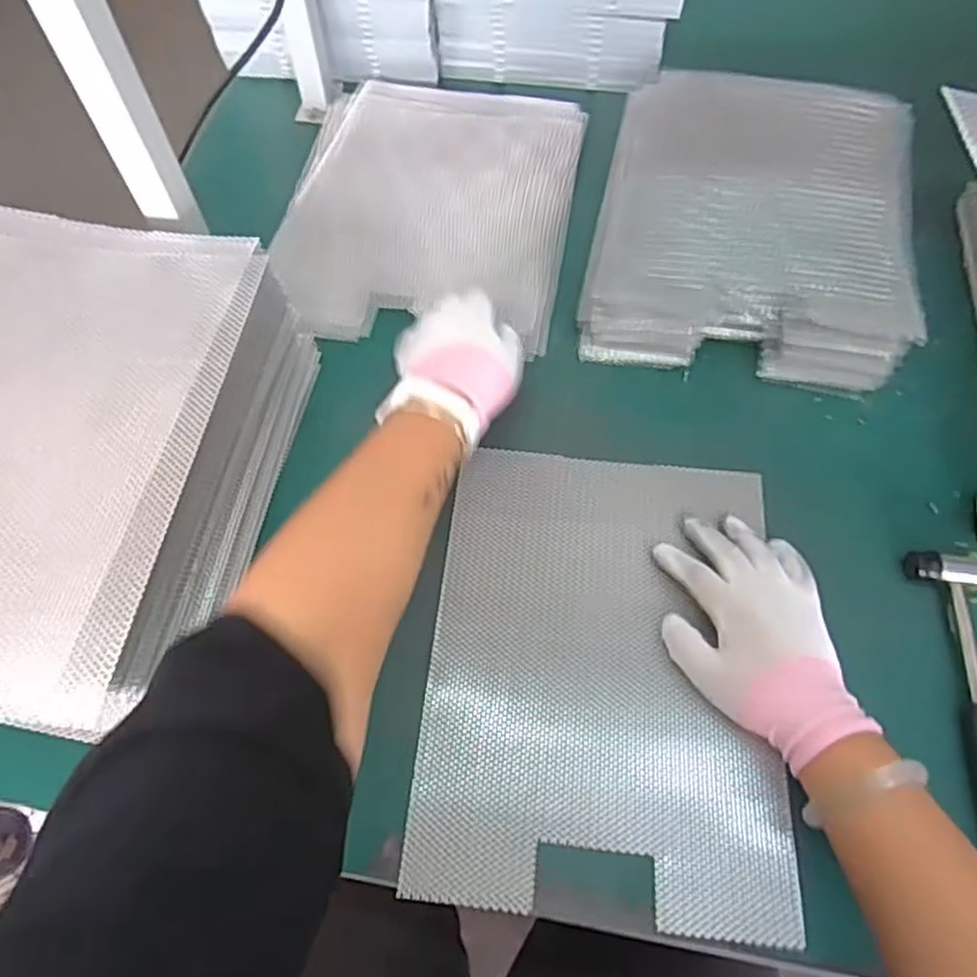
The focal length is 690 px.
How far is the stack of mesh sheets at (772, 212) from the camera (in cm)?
66.1
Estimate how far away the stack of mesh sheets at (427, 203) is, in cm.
69.8
